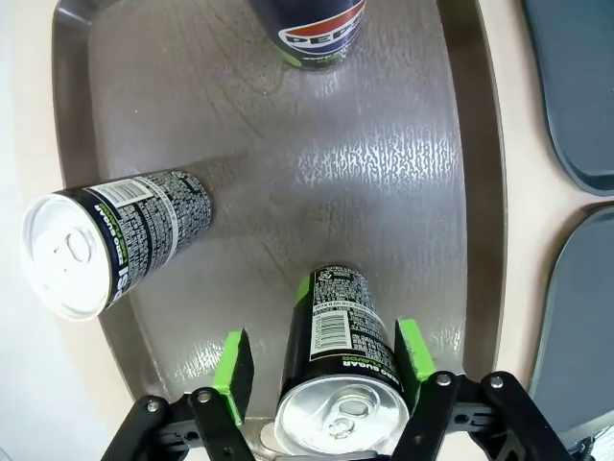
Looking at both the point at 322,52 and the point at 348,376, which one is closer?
the point at 348,376

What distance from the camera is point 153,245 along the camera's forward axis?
0.457 ft

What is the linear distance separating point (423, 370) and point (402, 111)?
0.15m

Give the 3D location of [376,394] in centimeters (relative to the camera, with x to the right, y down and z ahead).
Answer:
(2.0, 4.7, 10.3)

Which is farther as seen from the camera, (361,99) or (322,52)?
(361,99)

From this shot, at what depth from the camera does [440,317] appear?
234mm

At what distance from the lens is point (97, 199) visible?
11.3cm

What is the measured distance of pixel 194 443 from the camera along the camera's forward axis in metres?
0.09

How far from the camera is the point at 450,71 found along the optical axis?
7.33 inches

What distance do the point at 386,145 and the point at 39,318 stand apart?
0.35 meters

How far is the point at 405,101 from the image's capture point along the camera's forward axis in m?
0.19

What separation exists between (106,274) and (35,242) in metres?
0.04

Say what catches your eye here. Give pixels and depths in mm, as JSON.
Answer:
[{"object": "Pepsi can", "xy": [317, 29], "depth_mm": 116}]

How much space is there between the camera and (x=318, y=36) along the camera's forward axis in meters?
0.12

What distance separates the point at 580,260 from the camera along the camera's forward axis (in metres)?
0.22

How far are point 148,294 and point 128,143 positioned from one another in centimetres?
11.2

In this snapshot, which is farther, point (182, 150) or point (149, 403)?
point (182, 150)

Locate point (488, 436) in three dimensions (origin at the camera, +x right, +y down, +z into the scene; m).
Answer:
(0.054, 0.058, 0.087)
